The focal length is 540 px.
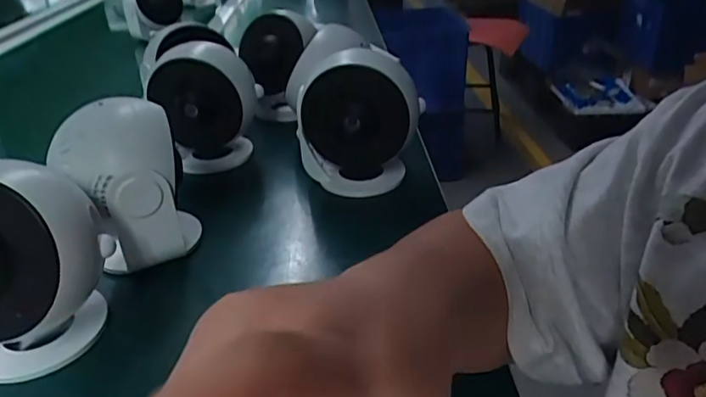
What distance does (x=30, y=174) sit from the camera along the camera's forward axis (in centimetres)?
34.7

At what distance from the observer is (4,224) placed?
32.8cm

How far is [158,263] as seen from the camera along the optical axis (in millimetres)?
451

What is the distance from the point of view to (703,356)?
0.730 feet

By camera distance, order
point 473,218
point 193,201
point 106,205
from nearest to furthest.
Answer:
point 473,218, point 106,205, point 193,201

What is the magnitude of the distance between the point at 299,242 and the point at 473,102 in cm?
177.6

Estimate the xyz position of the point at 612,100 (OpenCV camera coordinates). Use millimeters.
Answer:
(998, -377, 2096)

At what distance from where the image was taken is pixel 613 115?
202.4 centimetres

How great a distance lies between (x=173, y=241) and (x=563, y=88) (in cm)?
214.2

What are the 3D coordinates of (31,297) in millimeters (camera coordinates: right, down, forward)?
(-197, 61, 334)

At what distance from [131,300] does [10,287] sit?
11.0 centimetres

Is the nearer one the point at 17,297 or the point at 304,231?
the point at 17,297

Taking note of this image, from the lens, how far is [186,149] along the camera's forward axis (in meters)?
0.640

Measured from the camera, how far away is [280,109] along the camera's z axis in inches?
29.39

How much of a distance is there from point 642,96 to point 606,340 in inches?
82.85

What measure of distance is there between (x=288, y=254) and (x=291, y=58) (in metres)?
0.365

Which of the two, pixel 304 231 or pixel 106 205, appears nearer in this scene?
pixel 106 205

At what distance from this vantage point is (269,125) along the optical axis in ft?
2.358

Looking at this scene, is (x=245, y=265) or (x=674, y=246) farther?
(x=245, y=265)

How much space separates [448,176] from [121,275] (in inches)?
69.45

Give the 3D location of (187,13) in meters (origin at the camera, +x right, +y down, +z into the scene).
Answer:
(-0.493, -0.549, 1.618)

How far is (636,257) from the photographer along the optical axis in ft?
0.766

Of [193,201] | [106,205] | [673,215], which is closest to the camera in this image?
[673,215]
